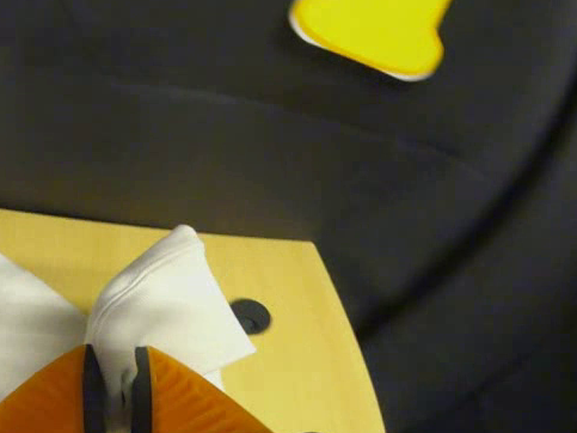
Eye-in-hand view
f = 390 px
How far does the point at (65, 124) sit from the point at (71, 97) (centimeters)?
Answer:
3.6 centimeters.
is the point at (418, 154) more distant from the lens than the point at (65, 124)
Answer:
Yes.
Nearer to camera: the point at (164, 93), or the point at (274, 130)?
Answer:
The point at (164, 93).
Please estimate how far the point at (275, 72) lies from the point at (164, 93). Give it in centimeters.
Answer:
10.0 centimeters.
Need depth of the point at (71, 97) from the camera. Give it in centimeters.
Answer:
26.5 centimeters.
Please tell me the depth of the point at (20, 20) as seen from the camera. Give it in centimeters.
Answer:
18.9 centimeters.
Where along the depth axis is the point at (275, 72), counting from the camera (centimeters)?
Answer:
31.6 centimeters.
